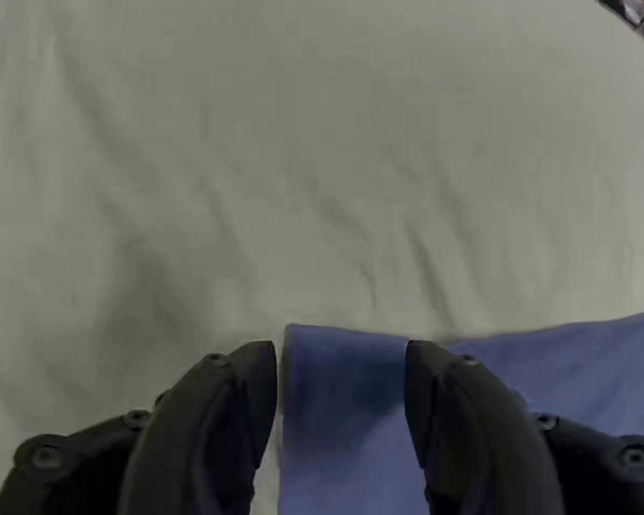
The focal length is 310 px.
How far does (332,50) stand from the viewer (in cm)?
17.9

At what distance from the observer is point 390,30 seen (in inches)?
7.69

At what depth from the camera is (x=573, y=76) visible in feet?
0.760

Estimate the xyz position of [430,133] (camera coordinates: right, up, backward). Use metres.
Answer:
(0.071, 0.079, -0.179)

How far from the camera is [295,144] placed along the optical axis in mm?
167

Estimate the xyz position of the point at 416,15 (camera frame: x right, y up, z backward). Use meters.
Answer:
(0.085, 0.217, -0.208)

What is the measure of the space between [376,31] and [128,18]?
0.675 feet

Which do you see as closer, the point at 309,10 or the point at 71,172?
the point at 71,172

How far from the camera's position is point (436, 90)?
0.186 metres

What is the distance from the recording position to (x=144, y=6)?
6.53 inches

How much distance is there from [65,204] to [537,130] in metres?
0.347

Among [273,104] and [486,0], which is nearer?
[273,104]

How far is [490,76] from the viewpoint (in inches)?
7.88

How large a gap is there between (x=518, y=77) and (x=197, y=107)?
274mm

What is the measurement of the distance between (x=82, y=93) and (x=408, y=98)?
229 millimetres

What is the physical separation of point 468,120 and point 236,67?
164 mm

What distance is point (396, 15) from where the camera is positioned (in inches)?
7.99

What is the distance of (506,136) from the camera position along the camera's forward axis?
0.188 metres

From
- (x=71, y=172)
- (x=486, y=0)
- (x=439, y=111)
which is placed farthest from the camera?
(x=486, y=0)

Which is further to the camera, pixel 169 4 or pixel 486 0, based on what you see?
pixel 486 0

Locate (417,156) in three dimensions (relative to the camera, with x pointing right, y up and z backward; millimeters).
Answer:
(59, 62, -177)

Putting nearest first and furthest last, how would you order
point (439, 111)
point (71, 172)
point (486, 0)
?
1. point (71, 172)
2. point (439, 111)
3. point (486, 0)

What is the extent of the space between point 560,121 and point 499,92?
0.075 metres
